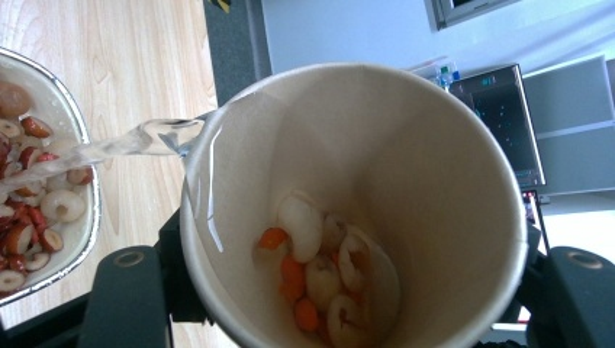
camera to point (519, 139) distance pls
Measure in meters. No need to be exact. around 1.54 meters
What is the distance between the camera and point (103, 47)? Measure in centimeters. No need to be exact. around 36 centimeters
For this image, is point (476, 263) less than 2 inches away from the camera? no
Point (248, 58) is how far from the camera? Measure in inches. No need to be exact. around 66 inches
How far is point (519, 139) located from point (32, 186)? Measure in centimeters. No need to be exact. around 183 centimeters
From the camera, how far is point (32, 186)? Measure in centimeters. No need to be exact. around 16 centimeters
